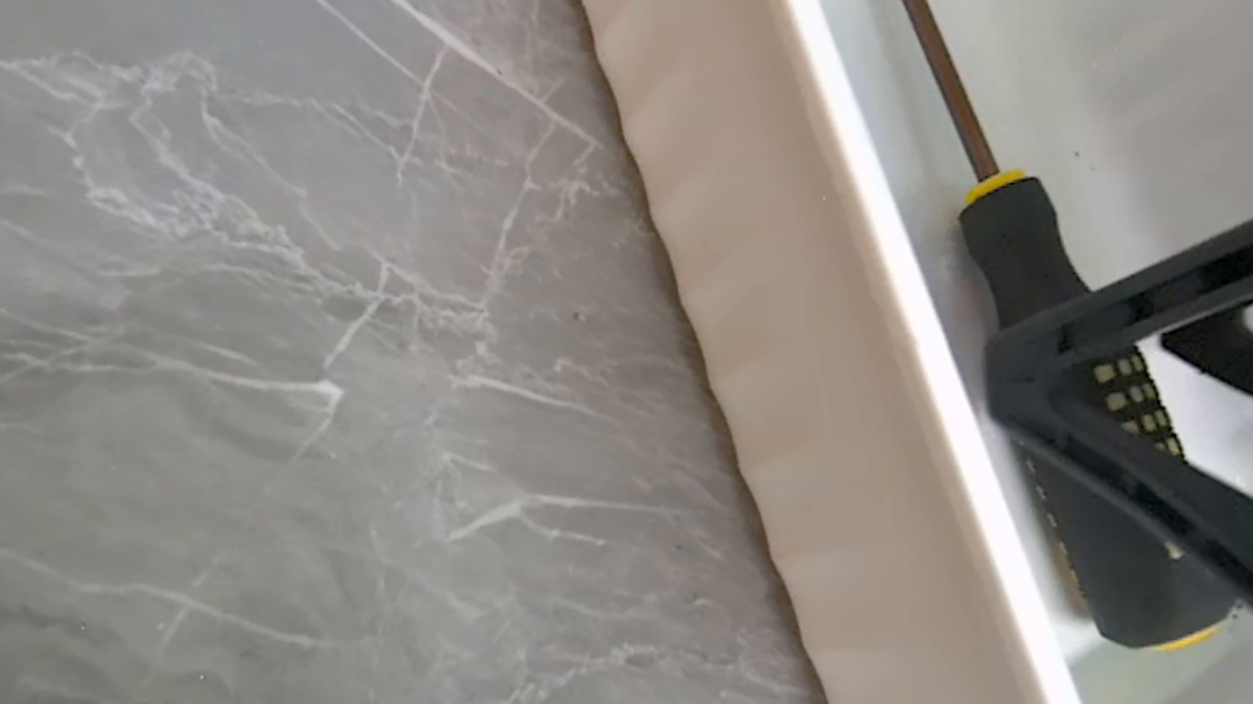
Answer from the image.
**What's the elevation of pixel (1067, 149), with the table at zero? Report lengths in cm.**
It's 0.0 cm up.

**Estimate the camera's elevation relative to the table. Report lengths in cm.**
It's 16.7 cm up.

